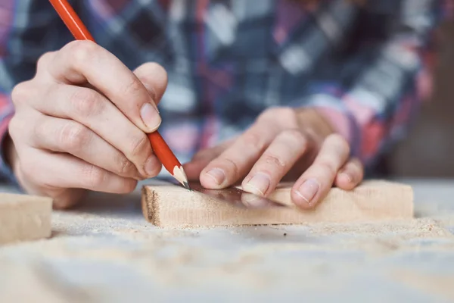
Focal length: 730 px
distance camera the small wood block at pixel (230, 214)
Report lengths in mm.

426 mm

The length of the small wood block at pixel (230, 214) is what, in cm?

16.0 cm

